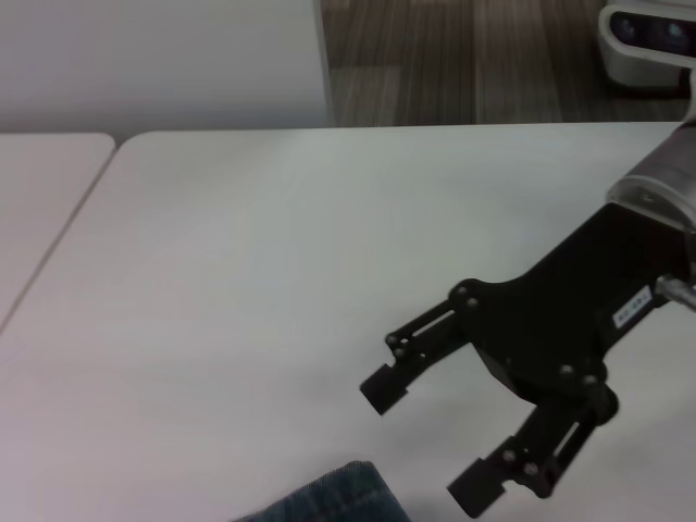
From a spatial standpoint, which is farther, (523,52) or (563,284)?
(523,52)

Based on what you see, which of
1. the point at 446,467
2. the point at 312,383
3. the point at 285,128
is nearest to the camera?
the point at 446,467

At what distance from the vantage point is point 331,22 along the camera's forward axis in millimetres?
2503

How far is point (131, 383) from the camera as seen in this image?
1.442ft

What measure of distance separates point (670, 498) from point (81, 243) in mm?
457

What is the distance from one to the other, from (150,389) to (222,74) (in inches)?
13.19

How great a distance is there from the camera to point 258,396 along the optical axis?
1.378 ft

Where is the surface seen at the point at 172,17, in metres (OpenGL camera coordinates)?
(-0.152, 0.223, -0.601)

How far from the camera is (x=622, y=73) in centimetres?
199.6

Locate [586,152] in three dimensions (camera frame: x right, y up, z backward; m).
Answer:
(0.206, 0.094, -0.559)

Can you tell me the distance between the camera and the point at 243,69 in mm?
633

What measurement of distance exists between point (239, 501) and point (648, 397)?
241 mm

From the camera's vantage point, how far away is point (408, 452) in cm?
38.0

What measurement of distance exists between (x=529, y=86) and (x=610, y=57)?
0.25m

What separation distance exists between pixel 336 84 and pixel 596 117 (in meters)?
0.81

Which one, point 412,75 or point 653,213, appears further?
point 412,75

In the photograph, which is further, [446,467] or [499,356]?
[446,467]

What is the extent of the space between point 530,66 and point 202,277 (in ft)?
6.13

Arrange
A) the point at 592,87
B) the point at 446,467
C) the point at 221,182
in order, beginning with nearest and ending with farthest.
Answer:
the point at 446,467 → the point at 221,182 → the point at 592,87

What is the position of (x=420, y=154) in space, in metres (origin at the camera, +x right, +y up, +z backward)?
(0.070, 0.097, -0.584)

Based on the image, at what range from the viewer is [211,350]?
451mm

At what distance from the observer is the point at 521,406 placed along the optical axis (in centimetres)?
39.3

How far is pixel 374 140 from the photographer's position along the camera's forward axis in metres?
0.61
